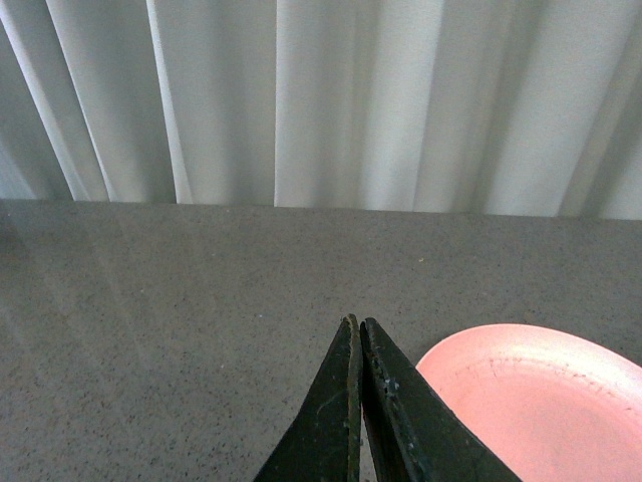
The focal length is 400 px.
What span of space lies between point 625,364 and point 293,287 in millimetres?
316

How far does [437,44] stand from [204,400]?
0.447m

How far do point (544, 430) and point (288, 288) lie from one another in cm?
27.4

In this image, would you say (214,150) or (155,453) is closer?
(155,453)

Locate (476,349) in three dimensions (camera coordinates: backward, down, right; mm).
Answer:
(-357, 92, 140)

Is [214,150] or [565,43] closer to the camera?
[565,43]

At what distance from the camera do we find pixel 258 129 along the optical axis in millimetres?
563

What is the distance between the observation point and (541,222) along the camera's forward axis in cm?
59.3

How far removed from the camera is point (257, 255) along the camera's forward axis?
515mm

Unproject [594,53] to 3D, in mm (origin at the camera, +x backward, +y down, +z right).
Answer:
(-459, -223, 317)

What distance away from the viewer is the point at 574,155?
528mm

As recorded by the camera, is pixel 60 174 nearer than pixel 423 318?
No

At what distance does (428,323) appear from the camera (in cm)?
40.8

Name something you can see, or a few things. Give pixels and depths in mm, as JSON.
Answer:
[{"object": "plate", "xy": [542, 397], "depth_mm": 330}]

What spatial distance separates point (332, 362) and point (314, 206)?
0.547 meters

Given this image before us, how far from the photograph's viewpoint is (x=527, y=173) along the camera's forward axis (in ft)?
1.826

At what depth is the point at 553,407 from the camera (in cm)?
32.3

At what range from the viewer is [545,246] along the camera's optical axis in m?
0.535
